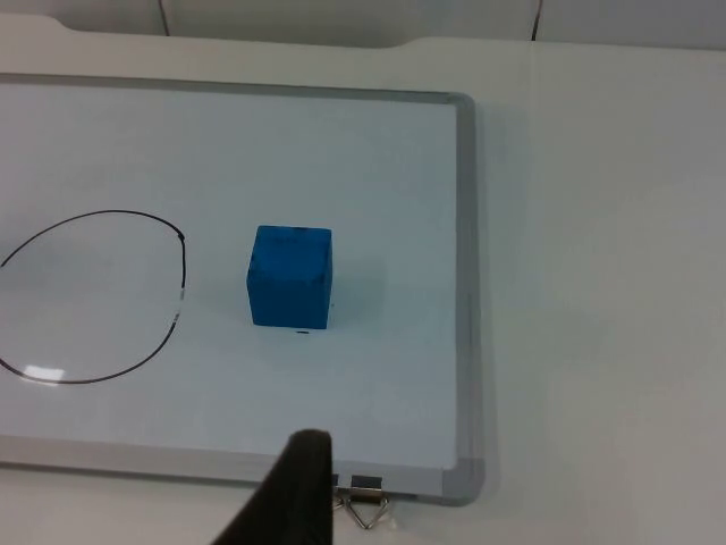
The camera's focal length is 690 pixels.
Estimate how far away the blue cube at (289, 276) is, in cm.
46.2
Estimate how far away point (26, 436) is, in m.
0.42
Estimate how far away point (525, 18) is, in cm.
71.4
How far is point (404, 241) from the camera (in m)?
0.52
